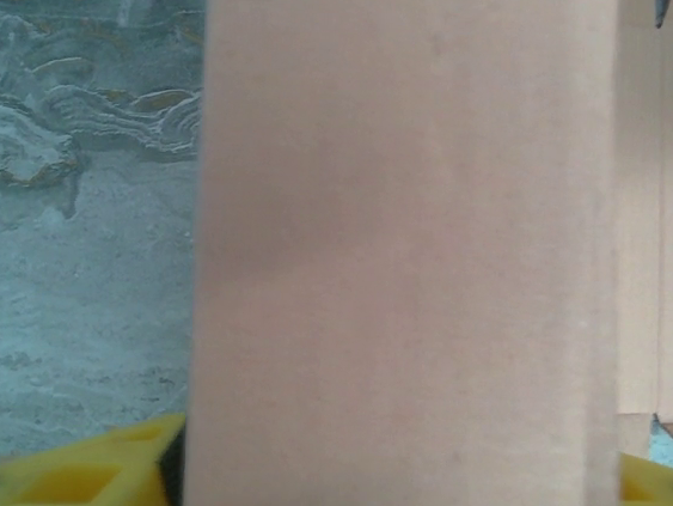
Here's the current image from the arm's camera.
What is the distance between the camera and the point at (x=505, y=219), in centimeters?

The point at (x=505, y=219) sits about 6.1 centimeters away.

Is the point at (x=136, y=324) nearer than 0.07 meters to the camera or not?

No.

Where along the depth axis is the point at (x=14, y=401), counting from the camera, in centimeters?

12.6 centimeters or so.

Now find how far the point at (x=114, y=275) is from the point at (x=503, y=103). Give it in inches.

Looks like 4.5 inches.

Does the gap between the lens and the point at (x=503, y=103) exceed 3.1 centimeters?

Yes.

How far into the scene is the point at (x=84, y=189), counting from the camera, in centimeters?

About 13.3 centimeters.

